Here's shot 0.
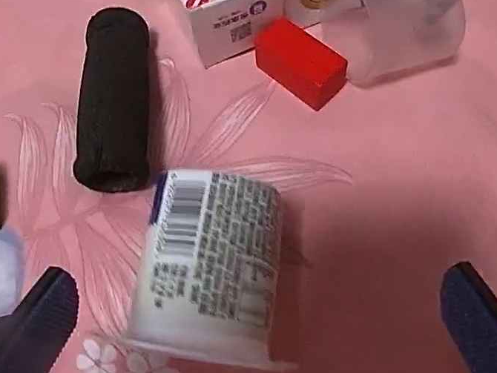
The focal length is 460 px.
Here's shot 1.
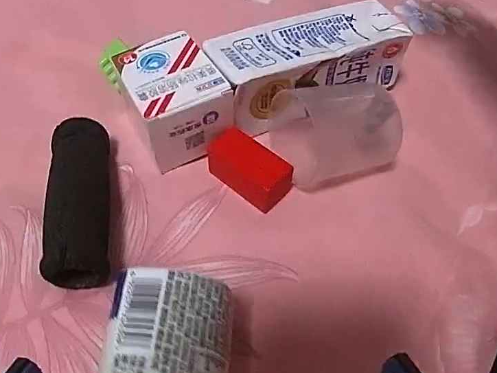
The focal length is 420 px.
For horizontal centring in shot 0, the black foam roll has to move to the right.
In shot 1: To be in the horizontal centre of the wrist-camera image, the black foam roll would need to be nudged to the right.
